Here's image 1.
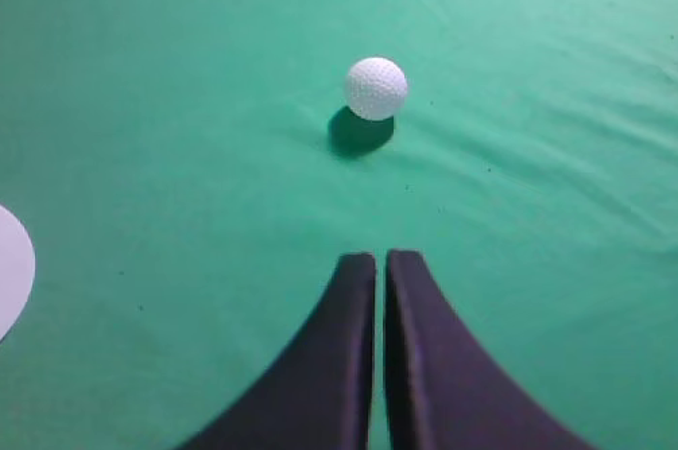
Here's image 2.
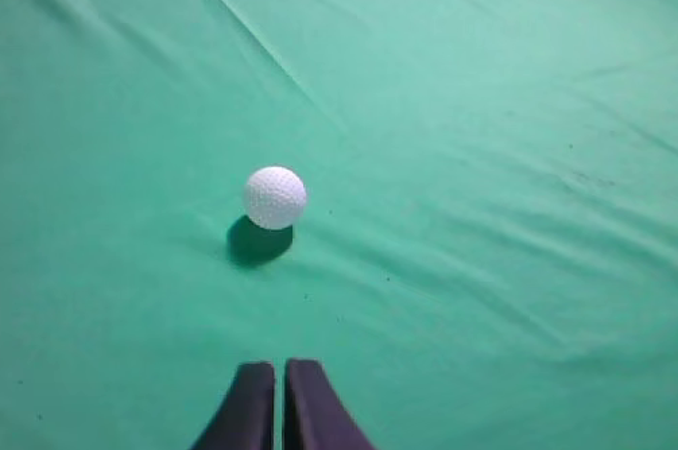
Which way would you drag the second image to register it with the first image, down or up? Up
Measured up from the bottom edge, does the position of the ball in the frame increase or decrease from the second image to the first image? Increase
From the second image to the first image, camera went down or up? Down
